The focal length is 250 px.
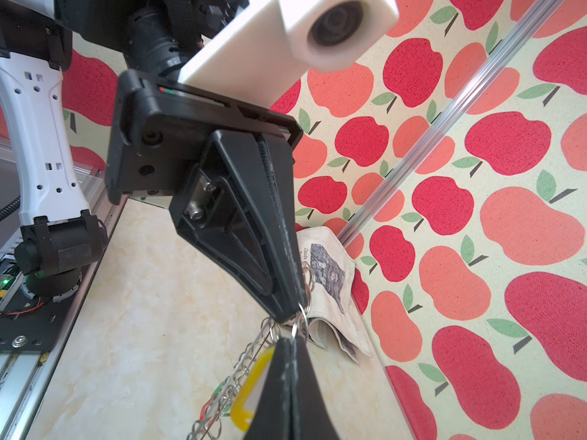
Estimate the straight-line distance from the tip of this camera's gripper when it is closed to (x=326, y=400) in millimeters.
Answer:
544

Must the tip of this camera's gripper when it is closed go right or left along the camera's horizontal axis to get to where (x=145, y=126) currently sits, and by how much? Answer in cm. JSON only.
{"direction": "left", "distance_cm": 5.1}

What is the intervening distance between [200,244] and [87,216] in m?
0.32

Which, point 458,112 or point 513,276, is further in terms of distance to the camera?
point 458,112

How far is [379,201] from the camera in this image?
0.88 metres

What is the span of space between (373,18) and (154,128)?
0.09 meters

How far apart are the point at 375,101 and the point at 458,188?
0.33 meters

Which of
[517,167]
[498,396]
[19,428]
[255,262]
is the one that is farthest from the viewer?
[517,167]

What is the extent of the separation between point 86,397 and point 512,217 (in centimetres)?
85.8

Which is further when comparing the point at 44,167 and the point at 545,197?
the point at 545,197

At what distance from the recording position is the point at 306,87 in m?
0.60

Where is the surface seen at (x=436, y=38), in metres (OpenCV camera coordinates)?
(0.355, -0.423, 0.603)

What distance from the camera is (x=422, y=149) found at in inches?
30.74

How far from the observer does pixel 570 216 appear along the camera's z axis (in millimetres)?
510

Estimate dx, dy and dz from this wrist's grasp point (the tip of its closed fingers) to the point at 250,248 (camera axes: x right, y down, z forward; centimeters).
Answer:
(-2.0, -3.3, 3.7)

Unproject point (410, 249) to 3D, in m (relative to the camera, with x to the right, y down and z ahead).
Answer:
(0.356, 0.083, 0.763)

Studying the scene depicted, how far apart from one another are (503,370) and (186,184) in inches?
28.13

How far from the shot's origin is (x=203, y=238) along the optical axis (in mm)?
129

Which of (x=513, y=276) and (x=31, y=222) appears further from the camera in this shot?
(x=513, y=276)

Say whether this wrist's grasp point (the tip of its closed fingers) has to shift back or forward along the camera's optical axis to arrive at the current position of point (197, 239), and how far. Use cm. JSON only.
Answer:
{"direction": "forward", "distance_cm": 3.4}

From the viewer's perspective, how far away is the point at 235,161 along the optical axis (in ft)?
0.34

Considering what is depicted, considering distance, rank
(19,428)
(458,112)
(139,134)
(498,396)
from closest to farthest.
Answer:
(139,134)
(19,428)
(498,396)
(458,112)

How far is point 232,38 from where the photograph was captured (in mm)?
92

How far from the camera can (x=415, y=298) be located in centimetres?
71.5

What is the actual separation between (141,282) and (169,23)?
0.46 m

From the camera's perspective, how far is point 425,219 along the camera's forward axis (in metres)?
0.75

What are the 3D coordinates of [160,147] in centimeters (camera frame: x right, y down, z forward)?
(-5.4, -2.8, 9.8)
